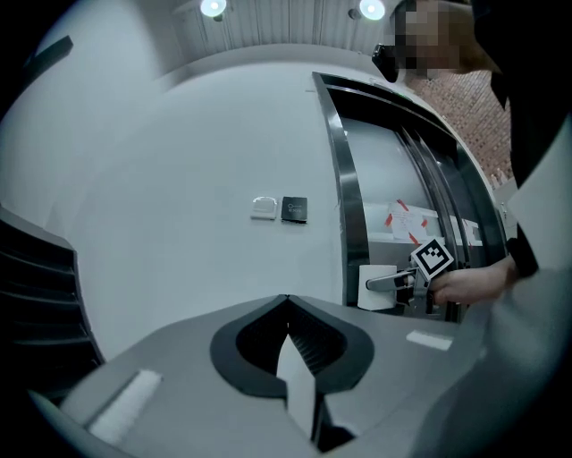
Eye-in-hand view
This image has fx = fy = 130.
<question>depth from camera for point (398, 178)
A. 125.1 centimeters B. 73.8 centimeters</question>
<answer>B.</answer>
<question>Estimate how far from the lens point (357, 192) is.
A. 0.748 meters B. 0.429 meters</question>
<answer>B.</answer>
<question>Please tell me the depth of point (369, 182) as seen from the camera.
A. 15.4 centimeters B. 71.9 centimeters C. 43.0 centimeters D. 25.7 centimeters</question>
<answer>B.</answer>
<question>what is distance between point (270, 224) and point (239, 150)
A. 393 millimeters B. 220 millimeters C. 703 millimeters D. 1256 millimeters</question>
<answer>A.</answer>
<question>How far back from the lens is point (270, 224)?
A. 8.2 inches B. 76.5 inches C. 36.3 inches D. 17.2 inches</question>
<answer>D.</answer>
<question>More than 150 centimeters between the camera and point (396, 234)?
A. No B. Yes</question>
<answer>A.</answer>
